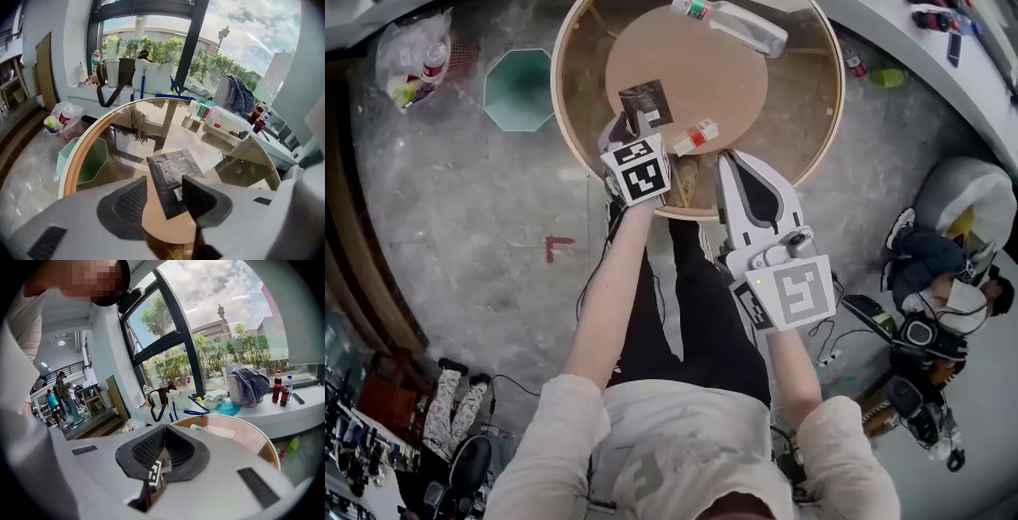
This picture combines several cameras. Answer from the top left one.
Between point <164, 66> and point <130, 66>, the nearer to the camera turns out to be point <164, 66>.
The depth of point <118, 78> is 50.7 cm.
Weighing point <96, 68> against point <173, 62> for camera distance, the nearer is point <96, 68>.
Out of point <209, 63> and point <229, 75>, closest to the camera is point <229, 75>.
